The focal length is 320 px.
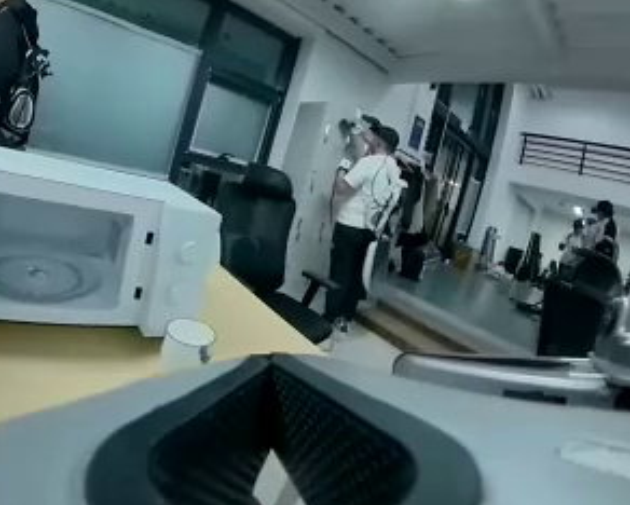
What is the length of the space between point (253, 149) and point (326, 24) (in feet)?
4.60

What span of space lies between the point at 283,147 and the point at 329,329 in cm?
193.1

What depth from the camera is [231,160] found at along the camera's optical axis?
2837mm

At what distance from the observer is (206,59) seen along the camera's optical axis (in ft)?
7.85

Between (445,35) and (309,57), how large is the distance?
4.273ft

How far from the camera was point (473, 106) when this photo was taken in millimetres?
4687

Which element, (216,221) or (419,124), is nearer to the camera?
(216,221)

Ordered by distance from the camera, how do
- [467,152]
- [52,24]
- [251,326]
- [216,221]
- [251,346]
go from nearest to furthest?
1. [216,221]
2. [251,346]
3. [251,326]
4. [52,24]
5. [467,152]

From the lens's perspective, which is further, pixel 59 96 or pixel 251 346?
pixel 59 96

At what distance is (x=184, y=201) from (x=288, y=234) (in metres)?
1.25

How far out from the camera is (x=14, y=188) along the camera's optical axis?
329mm

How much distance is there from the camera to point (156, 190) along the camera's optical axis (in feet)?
1.78

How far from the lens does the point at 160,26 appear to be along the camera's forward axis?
6.863 ft

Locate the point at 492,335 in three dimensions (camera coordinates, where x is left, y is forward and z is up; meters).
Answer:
(-1.634, 2.910, -0.780)

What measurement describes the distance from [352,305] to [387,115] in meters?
2.33

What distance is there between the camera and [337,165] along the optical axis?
2761 mm

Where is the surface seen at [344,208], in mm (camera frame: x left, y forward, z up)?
(-209, 2296, 308)

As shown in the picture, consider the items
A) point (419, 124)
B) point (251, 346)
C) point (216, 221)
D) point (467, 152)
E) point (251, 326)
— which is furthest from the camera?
point (467, 152)

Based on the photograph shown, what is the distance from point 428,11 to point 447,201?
306.2cm

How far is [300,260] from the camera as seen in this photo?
9.263ft

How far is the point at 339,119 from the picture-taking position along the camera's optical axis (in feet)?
8.68

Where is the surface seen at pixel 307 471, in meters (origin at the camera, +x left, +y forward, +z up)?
(0.000, 0.098, -0.070)
